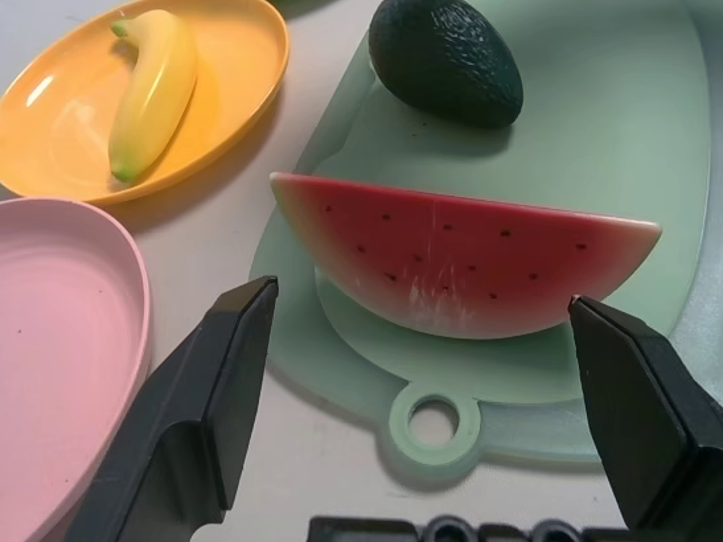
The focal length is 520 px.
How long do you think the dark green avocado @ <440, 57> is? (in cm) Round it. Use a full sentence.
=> In real life, the dark green avocado @ <440, 57> is about 9 cm long.
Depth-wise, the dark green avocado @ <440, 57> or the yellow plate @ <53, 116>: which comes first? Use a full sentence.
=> Of the dark green avocado @ <440, 57> and the yellow plate @ <53, 116>, nearest the camera position is the dark green avocado.
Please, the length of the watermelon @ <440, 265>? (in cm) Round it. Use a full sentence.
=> Measured end to end, the watermelon @ <440, 265> is approximately 11 cm.
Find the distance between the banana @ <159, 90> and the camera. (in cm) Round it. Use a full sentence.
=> The banana @ <159, 90> sits 31 cm from the camera.
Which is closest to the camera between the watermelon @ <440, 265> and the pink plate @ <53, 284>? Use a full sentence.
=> Between the watermelon @ <440, 265> and the pink plate @ <53, 284>, the lens is nearest to the watermelon.
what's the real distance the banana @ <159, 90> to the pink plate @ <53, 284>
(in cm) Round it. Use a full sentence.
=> The estimated distance from the pink plate @ <53, 284> to the banana @ <159, 90> is 13 cm.
